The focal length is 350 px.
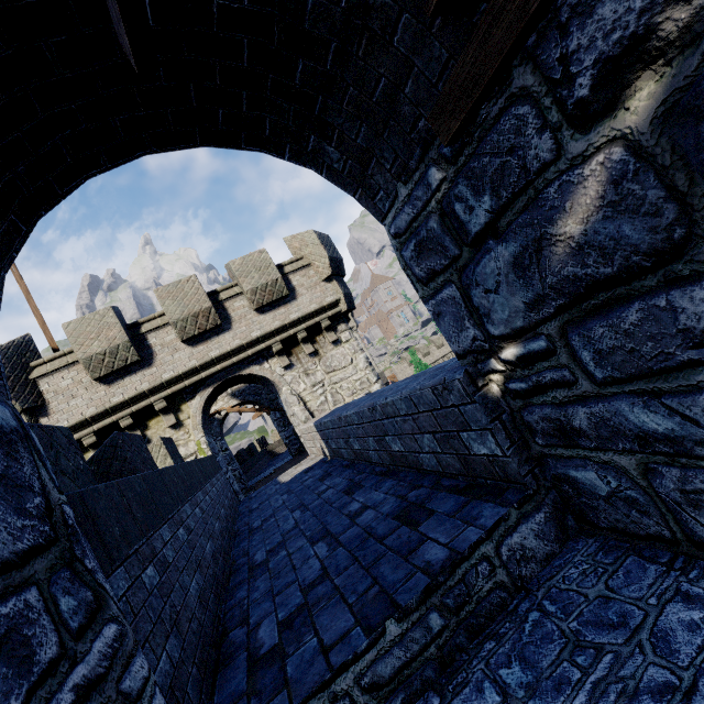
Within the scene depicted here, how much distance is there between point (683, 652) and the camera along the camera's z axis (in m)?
1.64

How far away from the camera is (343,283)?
13.7m

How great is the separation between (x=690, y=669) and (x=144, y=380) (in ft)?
39.5

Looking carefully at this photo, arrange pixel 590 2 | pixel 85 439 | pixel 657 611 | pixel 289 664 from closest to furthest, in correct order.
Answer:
1. pixel 590 2
2. pixel 657 611
3. pixel 289 664
4. pixel 85 439

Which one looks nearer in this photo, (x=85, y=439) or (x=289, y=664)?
(x=289, y=664)

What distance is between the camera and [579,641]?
193 cm

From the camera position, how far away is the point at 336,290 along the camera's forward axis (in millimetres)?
13180

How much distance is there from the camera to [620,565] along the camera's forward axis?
7.30 feet

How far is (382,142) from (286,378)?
413 inches

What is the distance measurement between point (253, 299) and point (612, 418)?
11.2 meters

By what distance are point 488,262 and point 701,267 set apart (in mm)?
1026

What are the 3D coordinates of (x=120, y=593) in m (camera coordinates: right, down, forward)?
(-1.39, 1.45, 2.12)

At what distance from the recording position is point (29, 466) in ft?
6.06

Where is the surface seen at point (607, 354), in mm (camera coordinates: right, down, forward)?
(1364, 15, 1878)

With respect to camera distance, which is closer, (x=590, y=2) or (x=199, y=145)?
(x=590, y=2)

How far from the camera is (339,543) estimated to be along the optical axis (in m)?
3.79

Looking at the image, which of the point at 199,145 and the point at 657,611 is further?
the point at 199,145

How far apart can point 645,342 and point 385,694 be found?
95.6 inches

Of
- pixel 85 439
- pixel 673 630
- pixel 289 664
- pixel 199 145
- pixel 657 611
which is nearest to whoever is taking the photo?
pixel 673 630

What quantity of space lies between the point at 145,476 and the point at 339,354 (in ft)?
31.7

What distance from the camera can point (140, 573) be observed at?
248 cm

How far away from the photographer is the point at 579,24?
1.37 meters

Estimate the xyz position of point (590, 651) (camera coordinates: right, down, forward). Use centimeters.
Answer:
(126, 158, 186)
